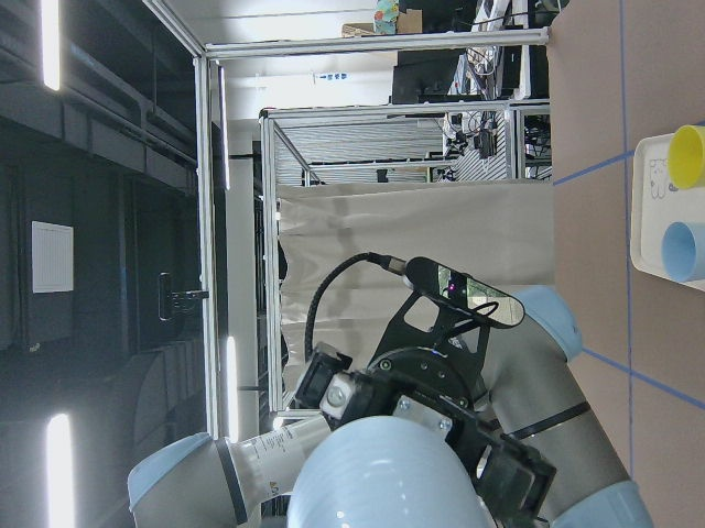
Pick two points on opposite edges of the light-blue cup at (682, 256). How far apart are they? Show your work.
Physical span ≈ 7.2 cm
Endpoints: (682, 222), (682, 281)
Apparent span = 281 − 222 = 59 px
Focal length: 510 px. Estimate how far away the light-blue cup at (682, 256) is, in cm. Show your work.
Distance = focal length × physical span / apparent span = 510 × 7.2 / 59 = 62.2 cm
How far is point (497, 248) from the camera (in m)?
1.88
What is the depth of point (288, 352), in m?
1.98
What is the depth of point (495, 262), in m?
1.89
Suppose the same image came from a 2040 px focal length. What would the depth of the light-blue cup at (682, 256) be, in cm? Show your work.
Distance = focal length × physical span / apparent span = 2040 × 7.2 / 59 = 248.9 cm
